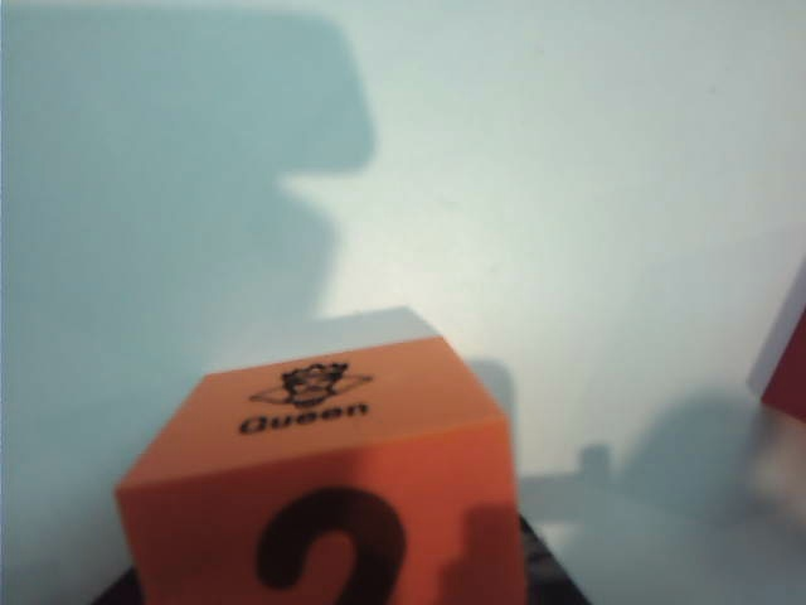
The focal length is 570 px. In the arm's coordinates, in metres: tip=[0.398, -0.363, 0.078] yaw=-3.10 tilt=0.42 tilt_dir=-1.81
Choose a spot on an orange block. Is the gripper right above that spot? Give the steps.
Orange block: at (343, 478)
Spot straight below the gripper: (358, 533)
Gap right in the image: about -0.002 m
Gap up in the image: about 0.019 m
Image right, in the arm's axes = (cos(yaw), sin(yaw)) = (cos(-3.10), sin(-3.10)) = (-0.999, -0.042)
Image up, in the arm's axes = (-sin(yaw), cos(yaw)) = (0.042, -0.999)
Move = gap right * image right + gap up * image up = -0.002 * (-0.999, -0.042) + 0.019 * (0.042, -0.999) = (0.003, -0.019) m
Goal = tip + move = (0.398, -0.363) + (0.003, -0.019) = (0.401, -0.382) m
Length of the move = sqrt(0.003^2 + (-0.019)^2) = 0.019 m
Lined up (within 0.02 m)? 0.019 < 0.02, so yes
